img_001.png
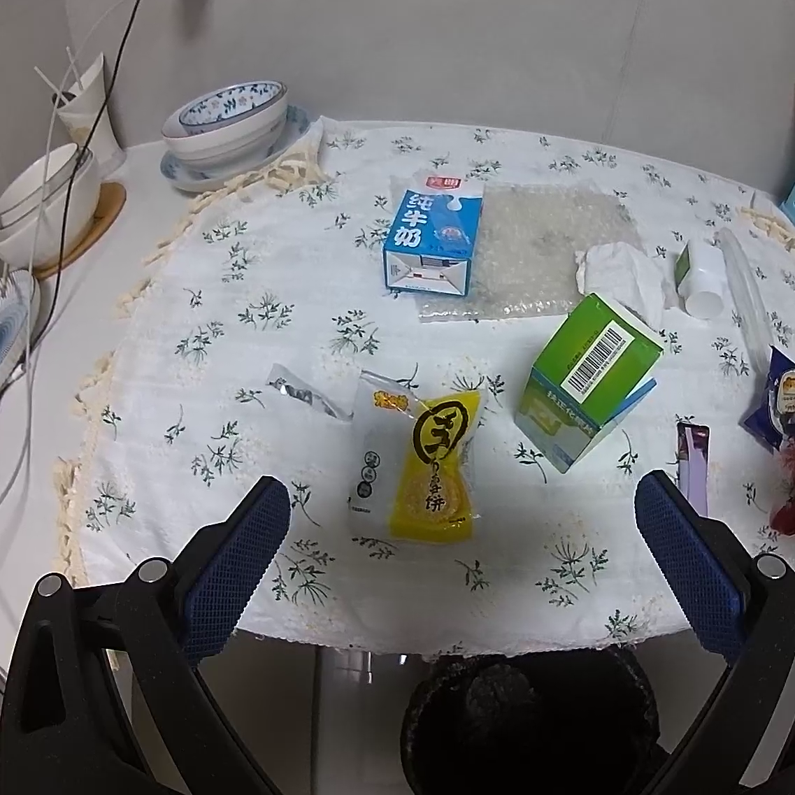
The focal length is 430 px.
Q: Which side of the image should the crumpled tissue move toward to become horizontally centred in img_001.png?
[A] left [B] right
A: [A]
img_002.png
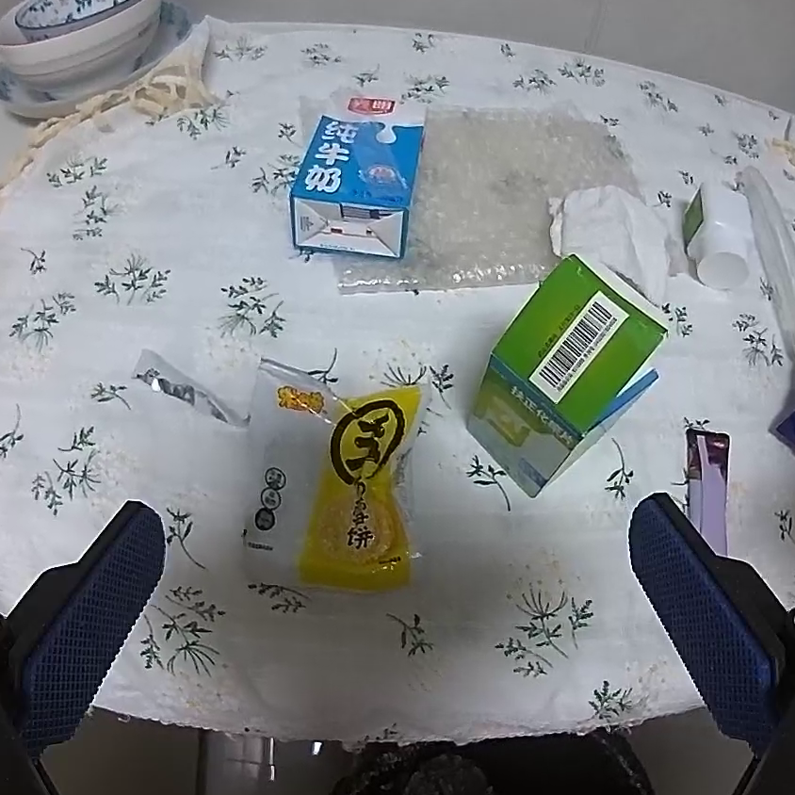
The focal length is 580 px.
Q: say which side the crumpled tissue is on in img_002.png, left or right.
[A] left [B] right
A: [B]
